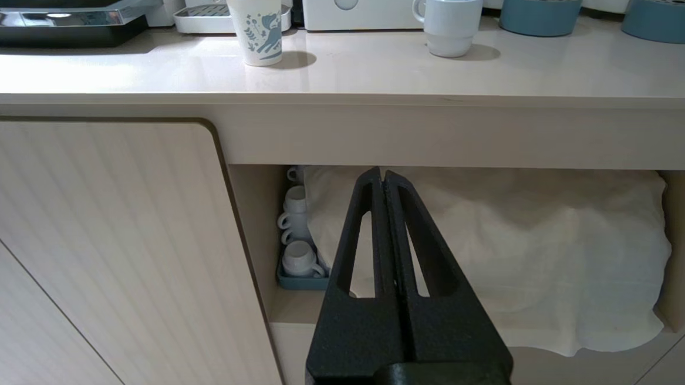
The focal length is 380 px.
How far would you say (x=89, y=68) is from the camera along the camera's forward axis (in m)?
0.538

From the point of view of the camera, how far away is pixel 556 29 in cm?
59.6

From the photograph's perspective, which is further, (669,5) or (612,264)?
(612,264)

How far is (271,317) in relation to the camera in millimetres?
777

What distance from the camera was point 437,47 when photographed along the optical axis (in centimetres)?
53.1

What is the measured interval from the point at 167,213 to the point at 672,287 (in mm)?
936

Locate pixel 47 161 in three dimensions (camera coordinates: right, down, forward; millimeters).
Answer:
(-401, -43, 527)

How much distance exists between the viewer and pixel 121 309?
745 millimetres

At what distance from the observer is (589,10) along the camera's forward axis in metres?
0.701

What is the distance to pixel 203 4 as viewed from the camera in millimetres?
686

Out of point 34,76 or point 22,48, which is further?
point 22,48

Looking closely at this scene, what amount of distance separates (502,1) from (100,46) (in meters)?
0.675

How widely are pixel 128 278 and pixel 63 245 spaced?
0.114 metres

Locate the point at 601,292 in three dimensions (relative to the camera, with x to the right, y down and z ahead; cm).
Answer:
(50.5, 19.5, 72.4)

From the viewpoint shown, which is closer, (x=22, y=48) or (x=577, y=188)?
(x=22, y=48)

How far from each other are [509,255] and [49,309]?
2.992ft

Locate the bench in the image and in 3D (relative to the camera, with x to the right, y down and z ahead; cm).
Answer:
(349, 70), at (1.0, -16.0, 50.3)

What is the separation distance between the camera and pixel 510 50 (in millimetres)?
555
